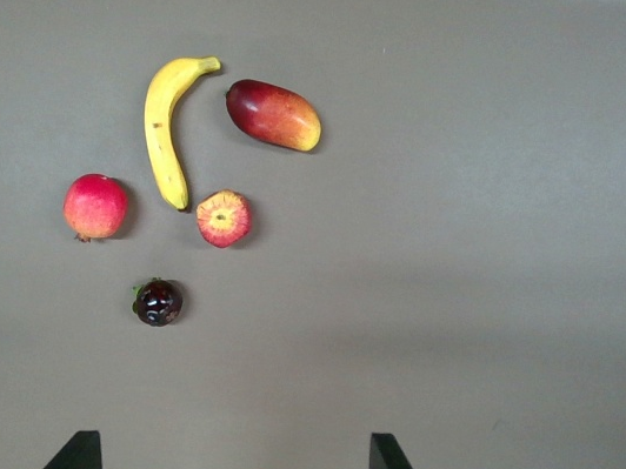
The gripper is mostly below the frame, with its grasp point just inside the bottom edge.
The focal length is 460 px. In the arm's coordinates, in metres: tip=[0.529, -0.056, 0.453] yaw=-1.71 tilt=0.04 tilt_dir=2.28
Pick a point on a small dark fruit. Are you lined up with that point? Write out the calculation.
Small dark fruit: pixel (157, 306)
Going straight down, the gripper lands at: (266, 290)
Error right in the picture ≈ -0.137 m
Error up in the picture ≈ -0.011 m
Picture right, in the arm's axes = (cos(yaw), sin(yaw)) = (cos(-1.71), sin(-1.71)) = (-0.139, -0.990)
Picture up, in the arm's axes = (-sin(yaw), cos(yaw)) = (0.990, -0.139)
Move = error right * picture right + error up * picture up = -0.137 * (-0.139, -0.990) + (-0.011) * (0.990, -0.139) = (0.008, 0.137) m
Target = tip + move = (0.529, -0.056) + (0.008, 0.137) = (0.537, 0.081) m
Distance to move = sqrt(0.008^2 + 0.137^2) = 0.137 m
Lined up (within 0.02 m)? 0.137 >= 0.02, so no
